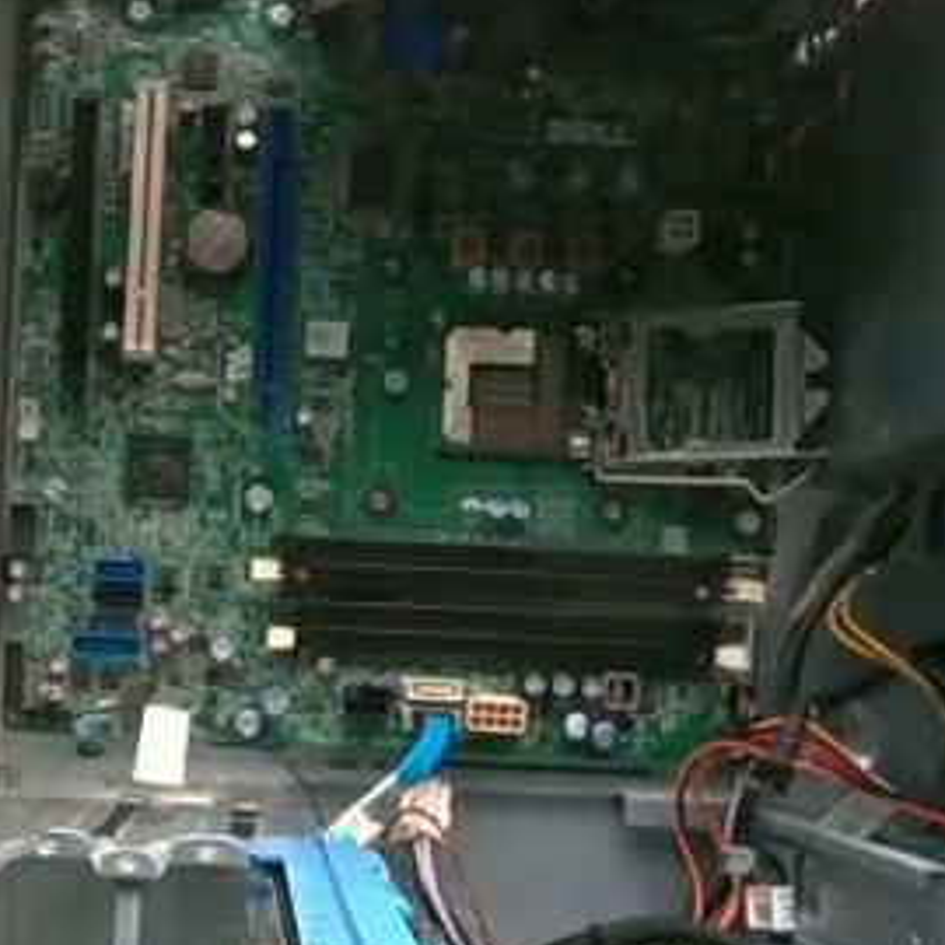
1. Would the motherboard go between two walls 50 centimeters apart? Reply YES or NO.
YES
